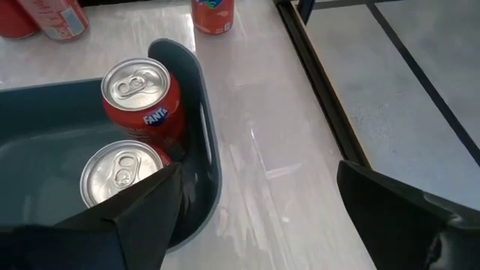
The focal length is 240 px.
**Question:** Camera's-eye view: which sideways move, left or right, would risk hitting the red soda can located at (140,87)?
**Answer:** Left.

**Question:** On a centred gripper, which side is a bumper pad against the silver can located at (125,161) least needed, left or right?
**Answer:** Right.

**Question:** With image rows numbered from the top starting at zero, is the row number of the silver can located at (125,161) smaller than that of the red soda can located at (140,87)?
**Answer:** No.

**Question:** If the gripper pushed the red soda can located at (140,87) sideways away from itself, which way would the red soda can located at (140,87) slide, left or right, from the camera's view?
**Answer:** Left.

